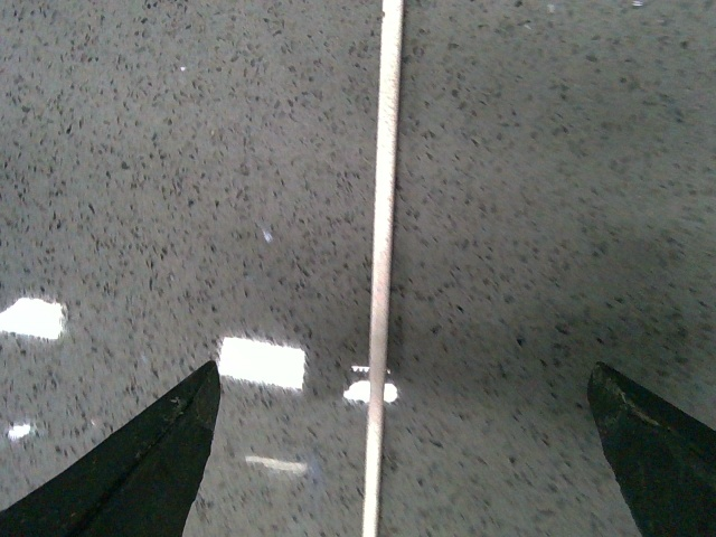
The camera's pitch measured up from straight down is 8°.
